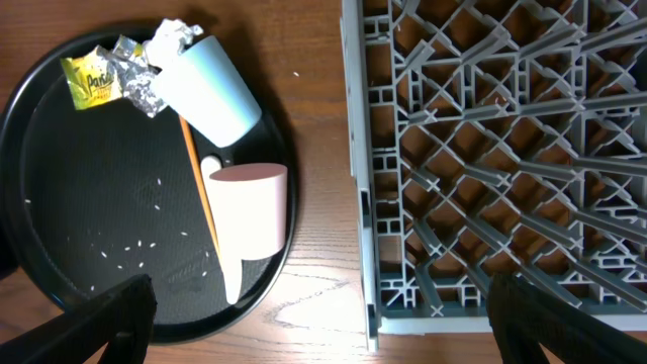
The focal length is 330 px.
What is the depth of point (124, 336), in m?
0.080
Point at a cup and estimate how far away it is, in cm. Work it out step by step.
Location: (200, 86)
Opposite edges: (178, 57), (241, 136)
Size in the image = √((241 − 178)² + (136 − 57)²) = 101 px
Actual size ≈ 8.6 cm
Depth = focal length × actual size ÷ size in the image = 330 × 8.6 ÷ 101 = 28.1 cm
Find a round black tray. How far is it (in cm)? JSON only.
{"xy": [95, 166], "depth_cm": 38.2}
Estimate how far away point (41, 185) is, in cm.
39.3
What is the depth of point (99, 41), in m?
0.346
